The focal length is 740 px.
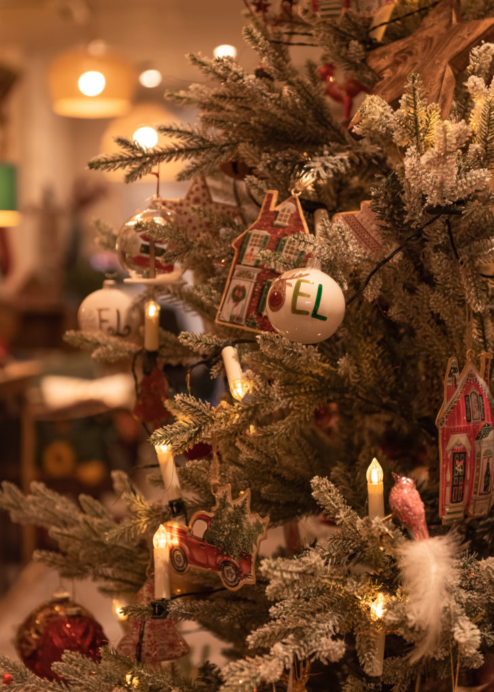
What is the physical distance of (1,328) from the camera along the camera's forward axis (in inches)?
168

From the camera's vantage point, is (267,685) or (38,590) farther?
(38,590)

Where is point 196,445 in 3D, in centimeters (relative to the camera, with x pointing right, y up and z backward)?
(-7, -13, -100)

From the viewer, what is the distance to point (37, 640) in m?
1.06

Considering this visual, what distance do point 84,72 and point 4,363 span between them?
1271 mm

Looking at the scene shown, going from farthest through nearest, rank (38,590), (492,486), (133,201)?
(133,201)
(38,590)
(492,486)

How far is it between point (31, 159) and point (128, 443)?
2.17 metres

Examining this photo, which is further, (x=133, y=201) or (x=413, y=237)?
(x=133, y=201)

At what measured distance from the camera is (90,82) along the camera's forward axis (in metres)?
2.63

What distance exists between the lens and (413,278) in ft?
2.78

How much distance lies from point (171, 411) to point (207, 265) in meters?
0.24

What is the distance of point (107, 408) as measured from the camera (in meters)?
3.42

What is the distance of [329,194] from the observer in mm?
991

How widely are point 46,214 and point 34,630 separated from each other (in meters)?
4.04

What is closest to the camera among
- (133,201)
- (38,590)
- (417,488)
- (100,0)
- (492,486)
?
(492,486)

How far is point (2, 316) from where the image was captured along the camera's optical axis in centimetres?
431

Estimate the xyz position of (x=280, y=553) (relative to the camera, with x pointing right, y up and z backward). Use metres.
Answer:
(0.05, -0.30, -1.08)

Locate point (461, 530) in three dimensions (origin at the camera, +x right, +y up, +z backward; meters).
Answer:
(0.25, -0.22, -0.88)

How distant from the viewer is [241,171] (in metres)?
1.02

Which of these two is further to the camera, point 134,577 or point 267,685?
point 134,577

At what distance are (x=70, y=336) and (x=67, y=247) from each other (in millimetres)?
3985

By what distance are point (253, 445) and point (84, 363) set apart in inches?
111

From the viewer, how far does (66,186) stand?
5.04 m
